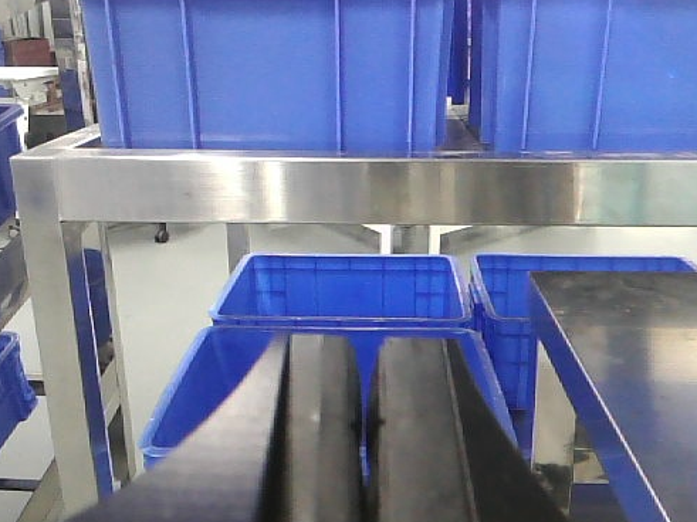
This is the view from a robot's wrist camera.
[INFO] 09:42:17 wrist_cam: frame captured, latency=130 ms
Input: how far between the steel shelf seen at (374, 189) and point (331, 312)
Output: 81.0 cm
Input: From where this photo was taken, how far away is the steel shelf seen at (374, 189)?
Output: 59.9 cm
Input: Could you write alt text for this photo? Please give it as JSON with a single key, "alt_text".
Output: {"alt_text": "View from a gripper with two dark fingers facing blue plastic bins on and beneath shiny metal tables"}
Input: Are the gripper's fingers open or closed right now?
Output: Nearly closed, with a narrow gap
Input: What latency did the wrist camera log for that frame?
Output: 130 ms
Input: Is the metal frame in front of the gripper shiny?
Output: Yes, it is
